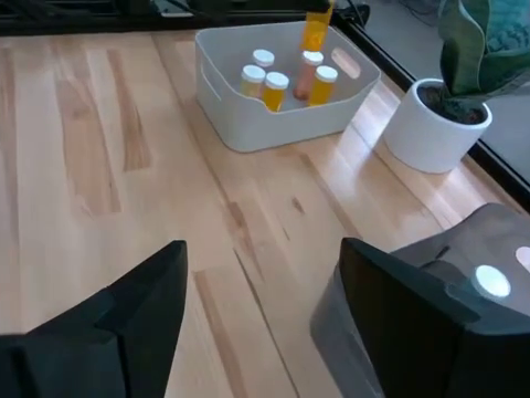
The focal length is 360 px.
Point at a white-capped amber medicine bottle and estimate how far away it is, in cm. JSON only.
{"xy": [277, 81], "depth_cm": 40.6}
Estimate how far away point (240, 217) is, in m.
0.354
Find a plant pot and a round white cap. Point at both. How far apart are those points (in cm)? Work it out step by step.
Plant pot: at (430, 142), depth ≈ 41.1 cm
Round white cap: at (253, 72), depth ≈ 40.6 cm
Offset across the image ≈ 21.8 cm
Depth offset = 41.1 - 40.6 = 0.5 cm
Distance = √(offset across the image² + depth offset²) = √(21.8² + 0.5²) = 21.8 cm
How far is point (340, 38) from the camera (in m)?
0.465
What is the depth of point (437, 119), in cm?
39.2
